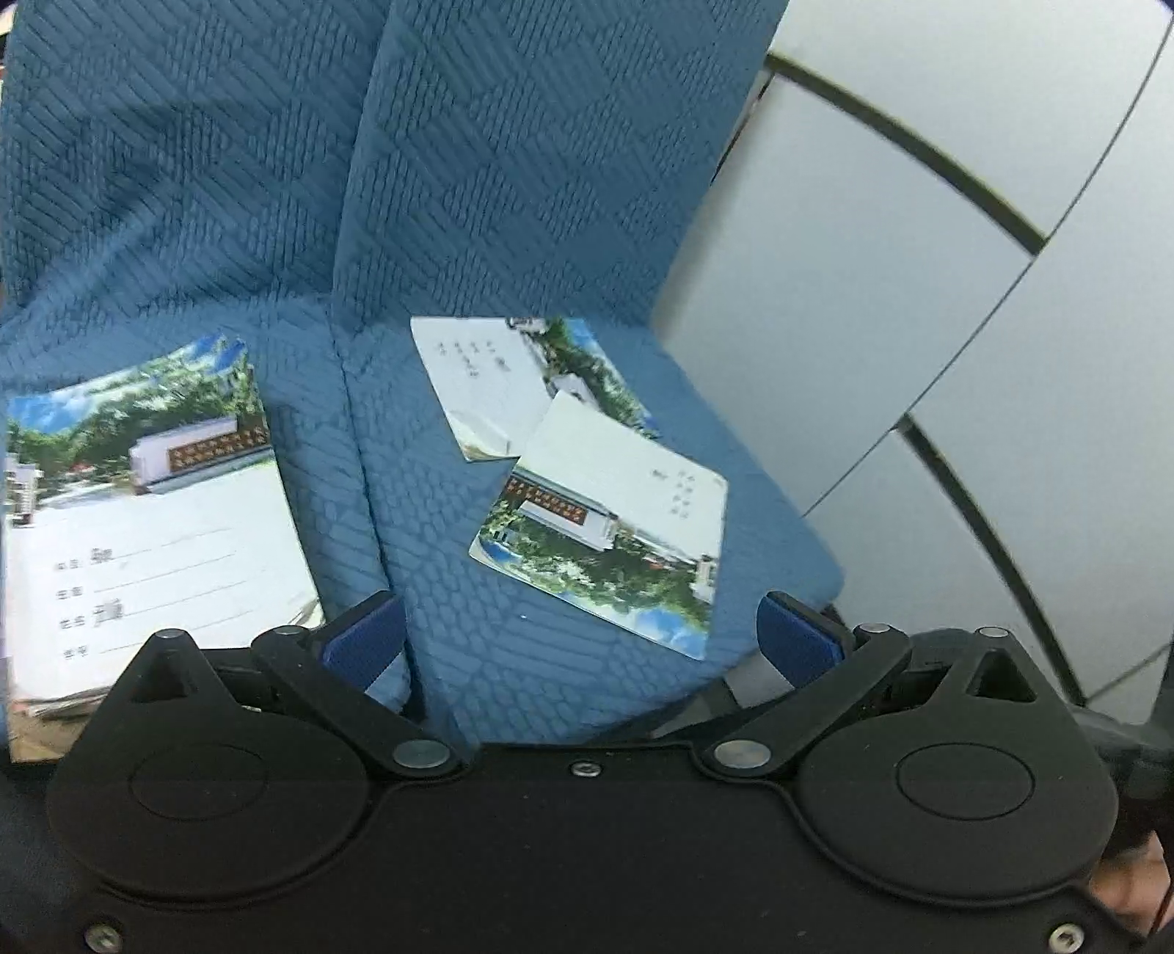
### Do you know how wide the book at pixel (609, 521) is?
0.182 m

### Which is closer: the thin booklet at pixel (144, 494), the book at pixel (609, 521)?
the thin booklet

